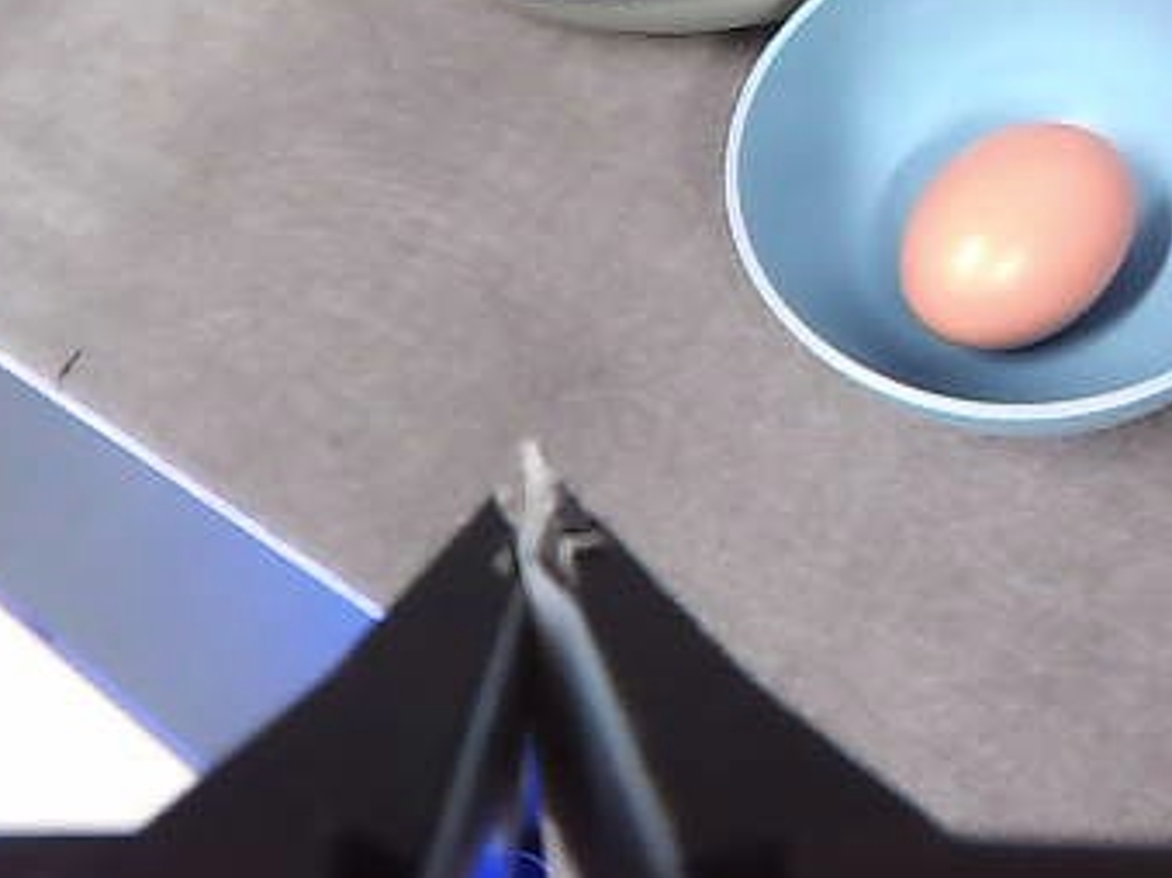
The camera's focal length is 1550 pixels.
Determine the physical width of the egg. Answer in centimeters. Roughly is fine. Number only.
6
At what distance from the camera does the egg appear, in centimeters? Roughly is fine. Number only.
33
